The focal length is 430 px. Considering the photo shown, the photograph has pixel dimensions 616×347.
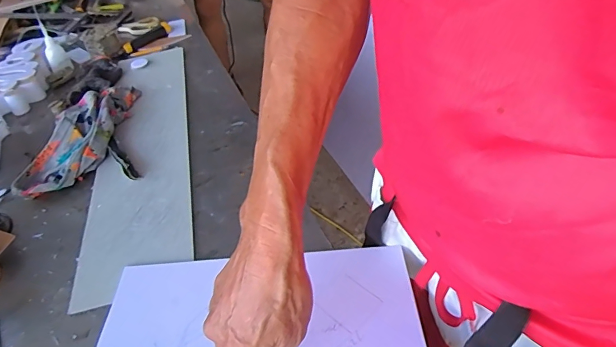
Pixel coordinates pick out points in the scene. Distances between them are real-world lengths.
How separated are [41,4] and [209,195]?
3.126 ft

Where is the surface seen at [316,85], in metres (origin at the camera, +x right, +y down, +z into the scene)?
(0.006, -0.067, 0.326)

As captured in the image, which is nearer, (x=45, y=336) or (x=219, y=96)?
(x=45, y=336)

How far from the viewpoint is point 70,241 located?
0.533 metres

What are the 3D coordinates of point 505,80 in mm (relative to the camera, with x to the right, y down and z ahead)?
(86, -41, 192)

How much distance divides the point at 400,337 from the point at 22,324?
391mm

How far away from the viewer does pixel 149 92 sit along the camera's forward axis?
78.2 cm

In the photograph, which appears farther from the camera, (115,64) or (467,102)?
(115,64)

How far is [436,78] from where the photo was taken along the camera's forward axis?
0.206 meters

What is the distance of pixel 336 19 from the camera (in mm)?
327

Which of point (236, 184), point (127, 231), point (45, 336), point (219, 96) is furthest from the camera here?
point (219, 96)

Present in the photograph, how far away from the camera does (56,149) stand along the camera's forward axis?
2.067ft

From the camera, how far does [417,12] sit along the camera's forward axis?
19.7 centimetres

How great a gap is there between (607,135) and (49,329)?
505 mm

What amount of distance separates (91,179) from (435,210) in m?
0.515

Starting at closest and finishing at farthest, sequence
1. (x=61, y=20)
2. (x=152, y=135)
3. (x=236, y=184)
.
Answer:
(x=236, y=184) → (x=152, y=135) → (x=61, y=20)

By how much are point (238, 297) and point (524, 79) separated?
0.226 metres

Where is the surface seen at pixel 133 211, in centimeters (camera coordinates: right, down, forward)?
(-22.9, 5.0, 55.6)

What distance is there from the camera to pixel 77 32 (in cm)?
102.2

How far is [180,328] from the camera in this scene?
0.427 m

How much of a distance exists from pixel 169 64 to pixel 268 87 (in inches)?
23.80

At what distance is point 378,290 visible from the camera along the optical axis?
1.442 ft
